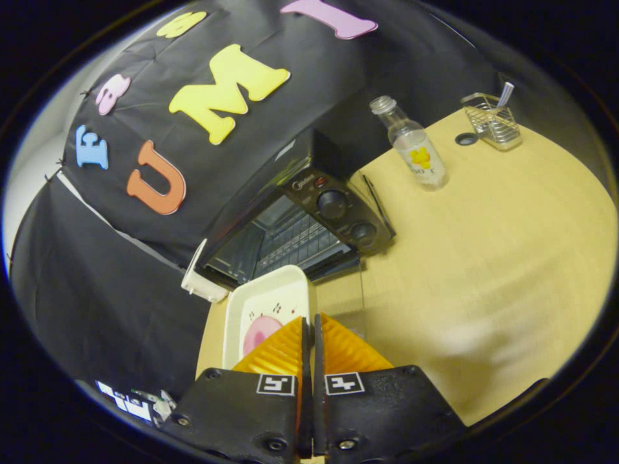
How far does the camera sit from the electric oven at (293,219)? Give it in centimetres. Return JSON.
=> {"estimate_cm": 49.6}
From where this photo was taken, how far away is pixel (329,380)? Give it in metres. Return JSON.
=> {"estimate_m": 0.061}
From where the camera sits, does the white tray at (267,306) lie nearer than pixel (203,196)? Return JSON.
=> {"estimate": true}
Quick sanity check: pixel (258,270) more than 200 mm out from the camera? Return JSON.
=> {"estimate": true}
